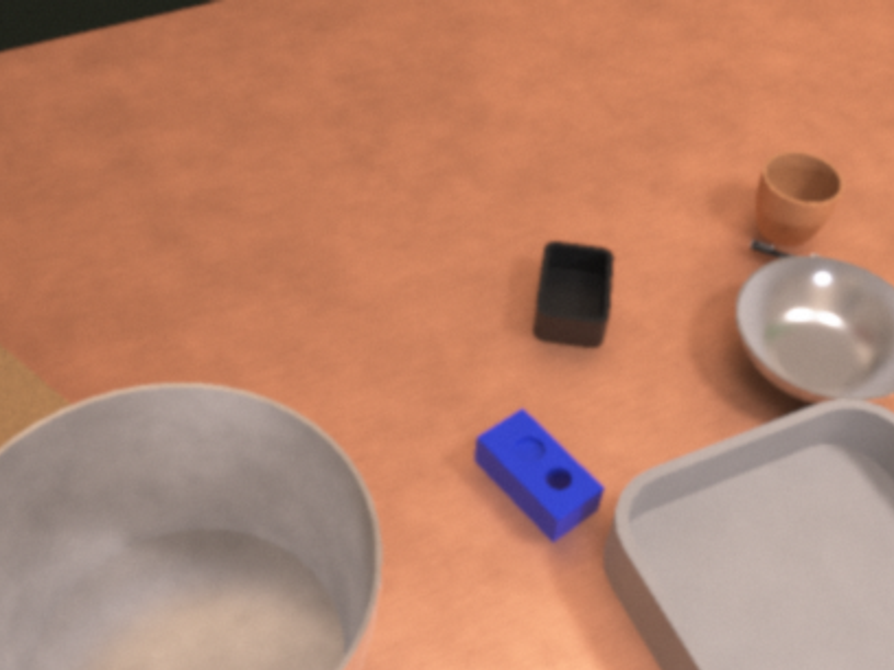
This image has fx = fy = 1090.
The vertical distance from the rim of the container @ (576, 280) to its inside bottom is 2.7 centimetres.
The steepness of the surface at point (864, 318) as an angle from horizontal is 46 deg.
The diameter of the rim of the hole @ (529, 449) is 2.3 centimetres.
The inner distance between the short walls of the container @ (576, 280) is 7.9 centimetres.
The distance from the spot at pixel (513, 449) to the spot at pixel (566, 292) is 19.7 centimetres.
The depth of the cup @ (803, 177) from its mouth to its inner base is 5.6 centimetres.
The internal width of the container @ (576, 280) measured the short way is 5.1 centimetres.
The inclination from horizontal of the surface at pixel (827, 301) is 45 deg.
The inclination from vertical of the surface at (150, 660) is 90 deg.
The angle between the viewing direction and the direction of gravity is 41 deg.
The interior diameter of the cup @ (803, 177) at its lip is 6.7 centimetres.
